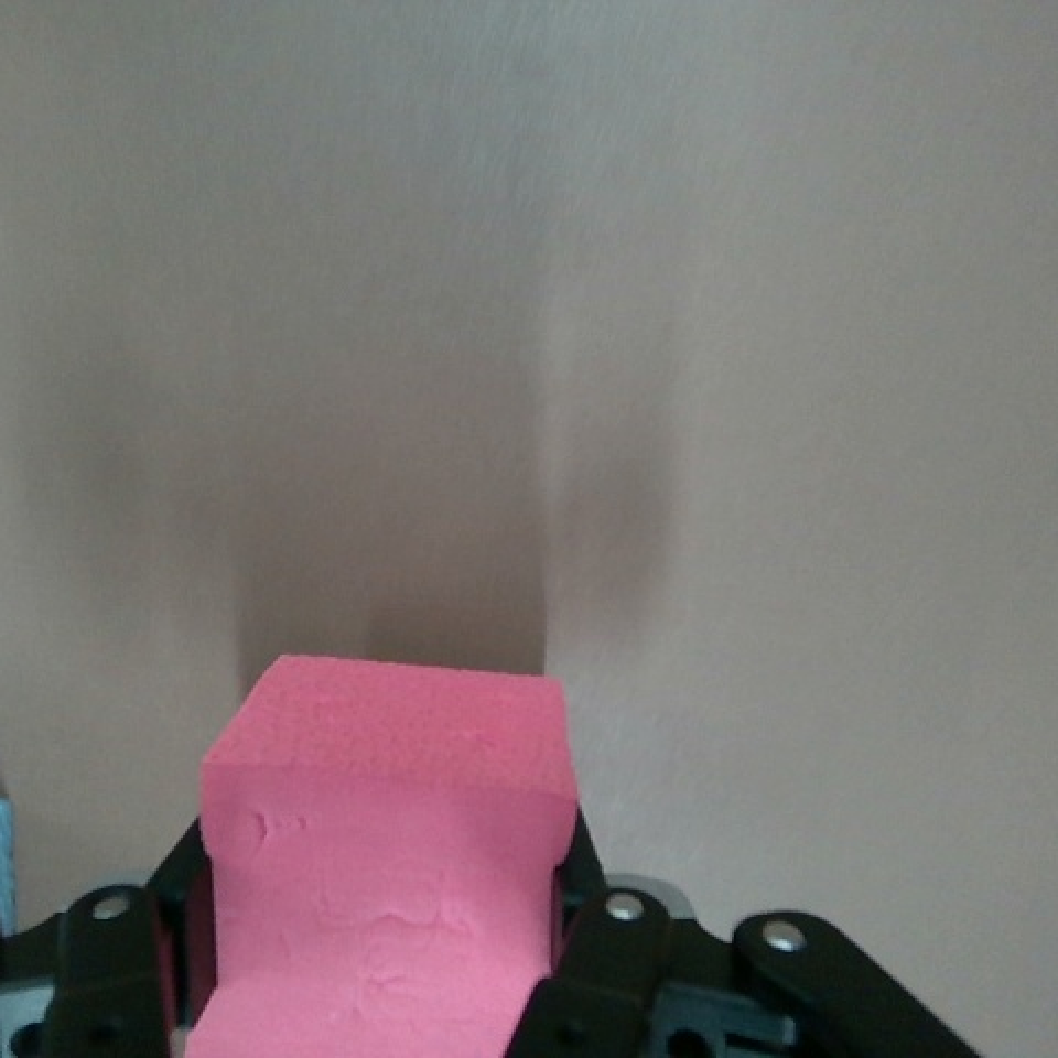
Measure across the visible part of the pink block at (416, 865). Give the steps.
Physical span: about 5.2 cm
Edges: (209, 855), (553, 873)
Span in the image = sqrt((553 - 209)^2 + (873 - 855)^2) = 344 px
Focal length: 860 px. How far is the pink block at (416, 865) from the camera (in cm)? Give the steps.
Depth = focal length * physical span / span in the image = 860 * 5.2 / 344 = 13.0 cm
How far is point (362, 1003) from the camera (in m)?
0.133
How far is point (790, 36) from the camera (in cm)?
17.7
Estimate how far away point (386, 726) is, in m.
0.142
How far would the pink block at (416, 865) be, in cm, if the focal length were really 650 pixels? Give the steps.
Depth = focal length * physical span / span in the image = 650 * 5.2 / 344 = 9.8 cm
